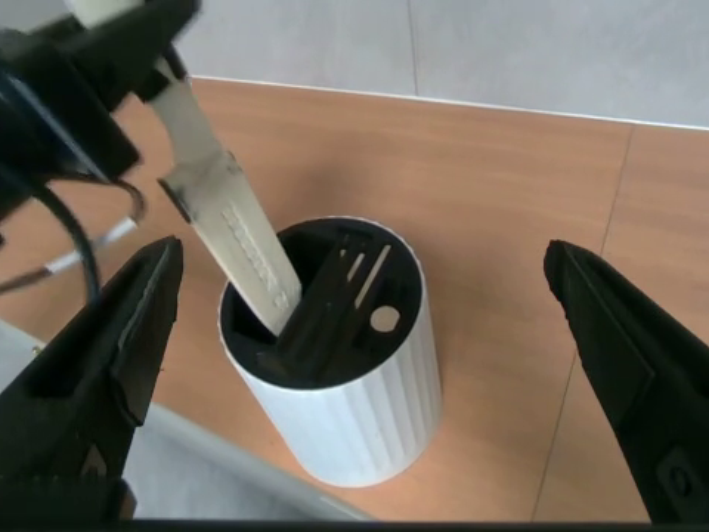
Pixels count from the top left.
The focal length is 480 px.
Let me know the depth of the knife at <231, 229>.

0.294 m

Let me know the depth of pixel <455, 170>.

0.704 m

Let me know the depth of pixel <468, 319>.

0.540 m

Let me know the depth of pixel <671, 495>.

0.084 m

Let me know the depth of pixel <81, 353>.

0.086 m

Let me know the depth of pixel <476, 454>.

0.449 m

